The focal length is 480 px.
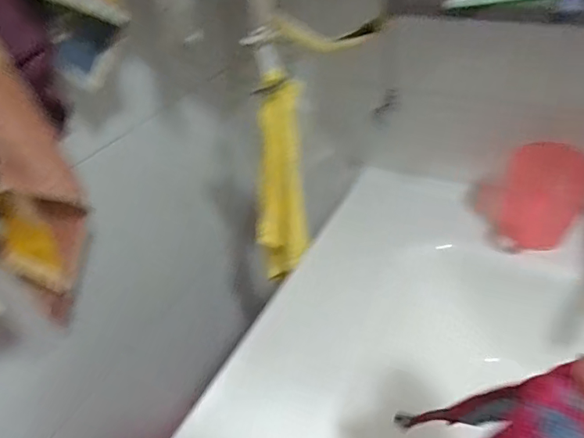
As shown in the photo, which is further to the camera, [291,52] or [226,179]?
[226,179]

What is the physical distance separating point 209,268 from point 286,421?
399 mm

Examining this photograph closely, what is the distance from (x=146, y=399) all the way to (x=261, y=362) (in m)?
0.370

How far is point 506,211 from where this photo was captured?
22.90 inches

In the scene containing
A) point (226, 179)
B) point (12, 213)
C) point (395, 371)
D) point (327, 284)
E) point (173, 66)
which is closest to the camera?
point (12, 213)

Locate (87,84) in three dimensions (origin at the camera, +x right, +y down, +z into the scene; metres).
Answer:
(-0.196, -0.129, 0.455)

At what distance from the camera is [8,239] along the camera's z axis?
1.416ft

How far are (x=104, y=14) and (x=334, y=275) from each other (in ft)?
1.162

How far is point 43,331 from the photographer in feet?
1.819

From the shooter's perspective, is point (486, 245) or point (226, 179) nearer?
point (486, 245)

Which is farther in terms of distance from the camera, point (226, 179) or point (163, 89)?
point (226, 179)

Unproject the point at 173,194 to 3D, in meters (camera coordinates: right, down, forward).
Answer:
(-0.172, -0.036, 0.694)

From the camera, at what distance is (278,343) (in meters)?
0.493

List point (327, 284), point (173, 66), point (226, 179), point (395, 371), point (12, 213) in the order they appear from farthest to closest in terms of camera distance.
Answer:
point (226, 179), point (173, 66), point (327, 284), point (395, 371), point (12, 213)

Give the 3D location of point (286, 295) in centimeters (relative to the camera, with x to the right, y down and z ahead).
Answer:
(-0.6, 8.4, 52.7)

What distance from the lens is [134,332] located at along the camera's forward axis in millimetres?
705

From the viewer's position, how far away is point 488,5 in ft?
1.366

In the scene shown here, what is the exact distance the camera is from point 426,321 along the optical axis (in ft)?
1.754

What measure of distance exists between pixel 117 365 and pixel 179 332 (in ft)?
0.394

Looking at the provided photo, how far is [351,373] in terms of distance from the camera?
495mm

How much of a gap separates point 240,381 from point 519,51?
0.478m

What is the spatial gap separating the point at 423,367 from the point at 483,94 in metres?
0.333

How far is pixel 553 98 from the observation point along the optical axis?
55.7 centimetres
